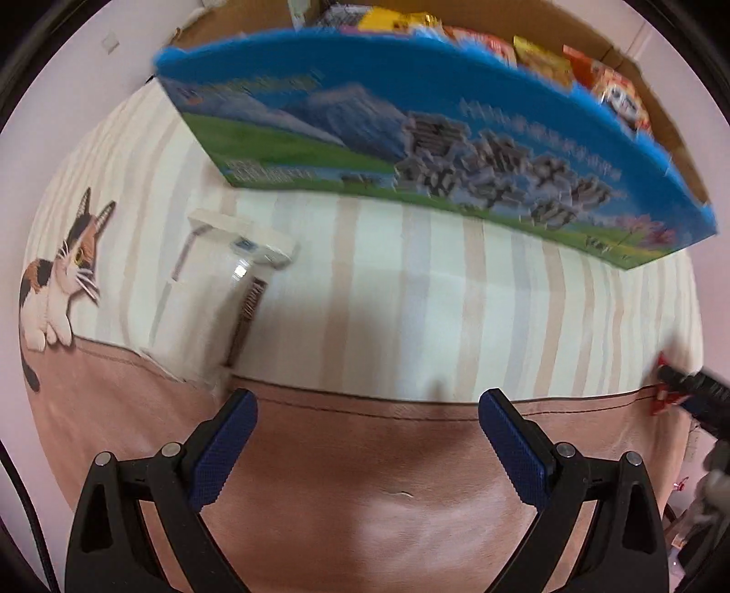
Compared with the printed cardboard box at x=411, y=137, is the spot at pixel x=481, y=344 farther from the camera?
Yes.
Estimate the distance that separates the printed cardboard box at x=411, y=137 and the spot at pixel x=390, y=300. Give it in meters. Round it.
0.09
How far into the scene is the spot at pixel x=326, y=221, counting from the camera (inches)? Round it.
6
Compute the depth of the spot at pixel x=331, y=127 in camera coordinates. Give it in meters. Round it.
0.10
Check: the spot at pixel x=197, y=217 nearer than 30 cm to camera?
Yes.
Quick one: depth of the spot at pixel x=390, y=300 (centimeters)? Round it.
16
